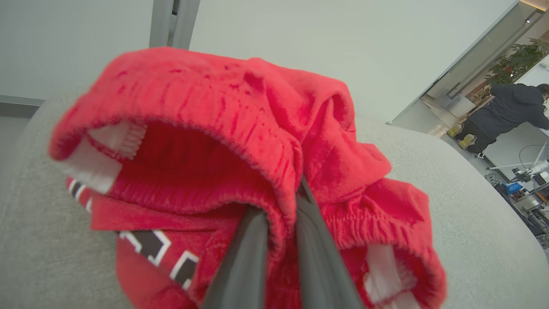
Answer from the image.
How far back from the lens is the spot at pixel (x=438, y=190)? A rough figure will do. Tell me briefly.
35 cm.
How far back from the lens is the spot at pixel (x=72, y=209)? A rough figure will do. Tell me briefly.
13 cm.
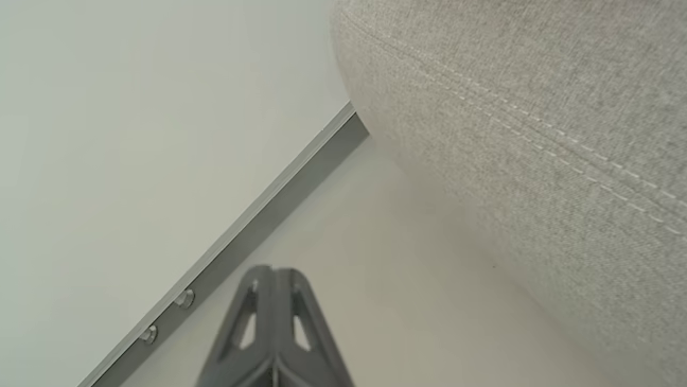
How far back from the lens is the spot at pixel (x=47, y=242)? A rough figure will do. Tell me briefly.
66 cm.
How far back from the lens is the spot at pixel (x=113, y=144)? A rough figure will do. Tell me briefly.
64 cm.
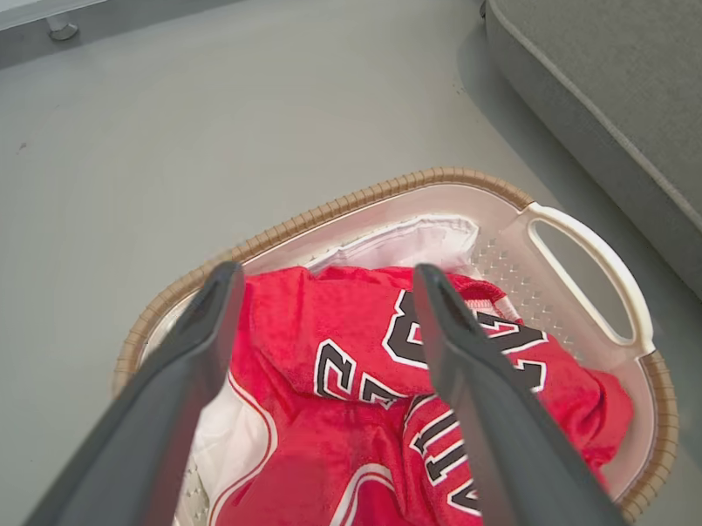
How far back from the lens is the spot at pixel (x=224, y=178)? A rough figure will do. Tell me briefly.
45 cm.
How far back from the lens is the spot at pixel (x=255, y=185)? A rough figure will do. Tell me briefly.
45 cm.
